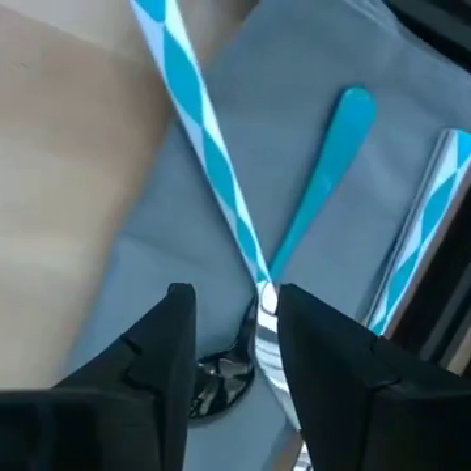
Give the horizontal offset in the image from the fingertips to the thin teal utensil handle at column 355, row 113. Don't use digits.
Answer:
right by two inches
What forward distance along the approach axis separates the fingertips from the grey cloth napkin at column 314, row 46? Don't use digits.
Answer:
four inches
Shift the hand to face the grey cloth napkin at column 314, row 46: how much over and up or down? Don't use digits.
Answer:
right by one inch, up by three inches
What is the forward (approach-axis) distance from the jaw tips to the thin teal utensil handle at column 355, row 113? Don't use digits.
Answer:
four inches
